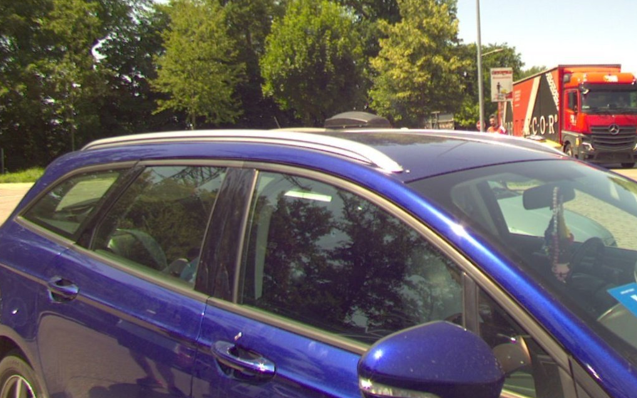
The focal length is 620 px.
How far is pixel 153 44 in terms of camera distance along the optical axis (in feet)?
136

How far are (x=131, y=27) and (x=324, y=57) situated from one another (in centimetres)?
1449

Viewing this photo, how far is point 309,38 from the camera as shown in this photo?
114ft

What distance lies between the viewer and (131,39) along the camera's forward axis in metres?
38.9

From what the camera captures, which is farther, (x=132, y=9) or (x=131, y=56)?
(x=132, y=9)

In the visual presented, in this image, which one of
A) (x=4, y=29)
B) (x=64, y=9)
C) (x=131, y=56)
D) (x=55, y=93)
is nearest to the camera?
(x=4, y=29)

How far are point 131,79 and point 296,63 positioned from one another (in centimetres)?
1467

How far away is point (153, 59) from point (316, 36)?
11.0 metres

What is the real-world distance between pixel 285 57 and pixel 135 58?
949 cm

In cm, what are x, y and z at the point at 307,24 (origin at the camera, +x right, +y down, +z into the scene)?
(-54, -936, 3406)

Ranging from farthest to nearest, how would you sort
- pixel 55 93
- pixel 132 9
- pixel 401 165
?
pixel 132 9 > pixel 55 93 > pixel 401 165

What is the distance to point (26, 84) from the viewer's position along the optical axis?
102ft

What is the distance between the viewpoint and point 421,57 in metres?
23.8

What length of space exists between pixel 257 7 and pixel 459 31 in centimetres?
3097

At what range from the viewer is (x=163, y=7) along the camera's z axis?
48.7 m

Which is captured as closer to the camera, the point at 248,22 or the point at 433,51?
the point at 433,51

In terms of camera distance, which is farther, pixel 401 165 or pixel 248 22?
pixel 248 22

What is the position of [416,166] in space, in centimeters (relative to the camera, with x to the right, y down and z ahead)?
(41, -13, 254)

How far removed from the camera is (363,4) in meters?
68.0

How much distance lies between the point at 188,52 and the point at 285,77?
5674 millimetres

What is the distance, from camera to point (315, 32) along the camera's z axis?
34206 millimetres

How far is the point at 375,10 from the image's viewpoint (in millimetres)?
68958

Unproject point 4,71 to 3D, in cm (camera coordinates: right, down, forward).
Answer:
(-1243, -501, 2601)
